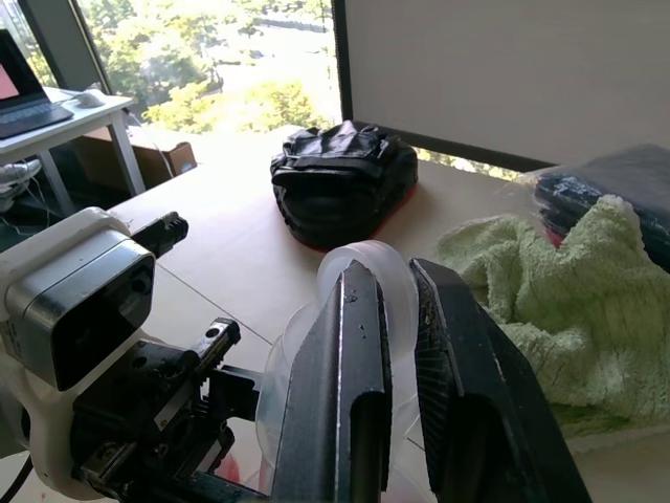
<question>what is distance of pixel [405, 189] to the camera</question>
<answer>53.3 centimeters</answer>
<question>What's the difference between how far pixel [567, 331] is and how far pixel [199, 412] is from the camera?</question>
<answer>12.7 centimeters</answer>
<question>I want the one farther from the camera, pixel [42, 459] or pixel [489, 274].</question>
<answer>pixel [489, 274]</answer>
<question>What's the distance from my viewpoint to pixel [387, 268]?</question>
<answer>10.0 centimeters</answer>
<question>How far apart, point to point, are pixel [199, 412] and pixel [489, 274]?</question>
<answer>27.1 centimeters</answer>
